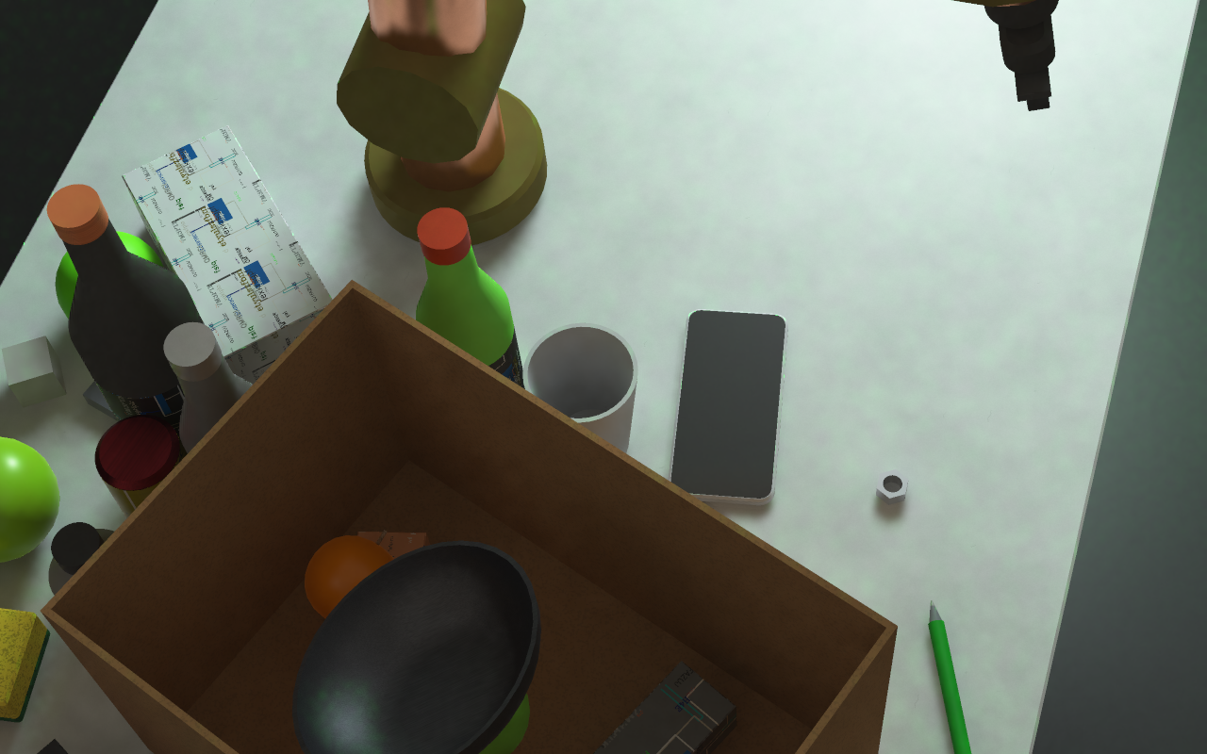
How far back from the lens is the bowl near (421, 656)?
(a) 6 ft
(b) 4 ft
(b) 4 ft
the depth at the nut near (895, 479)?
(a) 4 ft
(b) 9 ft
(a) 4 ft
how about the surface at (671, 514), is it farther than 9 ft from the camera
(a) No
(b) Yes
(a) No
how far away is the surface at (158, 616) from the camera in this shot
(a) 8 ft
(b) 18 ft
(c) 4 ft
(c) 4 ft
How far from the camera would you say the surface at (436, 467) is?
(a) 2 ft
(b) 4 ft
(b) 4 ft
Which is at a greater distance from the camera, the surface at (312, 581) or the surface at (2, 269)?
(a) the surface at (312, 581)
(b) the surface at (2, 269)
(b) the surface at (2, 269)
